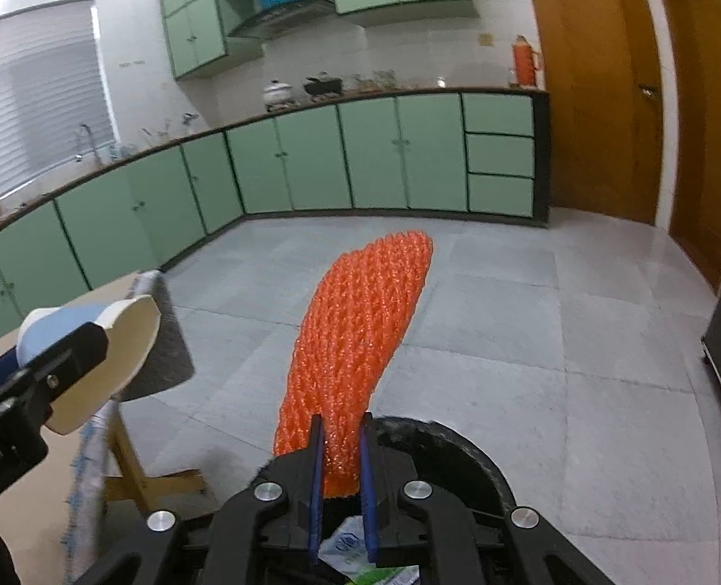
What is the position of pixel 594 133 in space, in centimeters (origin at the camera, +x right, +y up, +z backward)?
(157.5, 112.6, -179.3)

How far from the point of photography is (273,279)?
157.0 cm

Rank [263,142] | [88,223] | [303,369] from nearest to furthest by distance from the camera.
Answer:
[303,369] < [88,223] < [263,142]

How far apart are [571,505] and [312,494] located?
743 millimetres

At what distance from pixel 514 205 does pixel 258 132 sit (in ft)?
5.56

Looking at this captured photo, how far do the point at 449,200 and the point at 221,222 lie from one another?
156.5 centimetres

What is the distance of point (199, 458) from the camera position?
74.7 centimetres

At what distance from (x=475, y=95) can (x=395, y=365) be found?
146.6 cm

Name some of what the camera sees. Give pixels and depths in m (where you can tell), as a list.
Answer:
- orange foam net [357, 334]
- bin [476, 459]: 0.371 m

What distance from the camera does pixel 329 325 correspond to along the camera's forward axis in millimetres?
134

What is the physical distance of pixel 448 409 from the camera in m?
0.81

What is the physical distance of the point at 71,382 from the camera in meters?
0.09

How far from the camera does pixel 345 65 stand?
7.191ft

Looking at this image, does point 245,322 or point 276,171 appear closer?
point 245,322

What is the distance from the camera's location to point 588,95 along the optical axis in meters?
1.68

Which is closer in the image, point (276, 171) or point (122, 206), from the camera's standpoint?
point (122, 206)

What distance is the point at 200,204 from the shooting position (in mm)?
2167

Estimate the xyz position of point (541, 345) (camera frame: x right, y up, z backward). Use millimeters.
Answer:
(557, -149, -963)
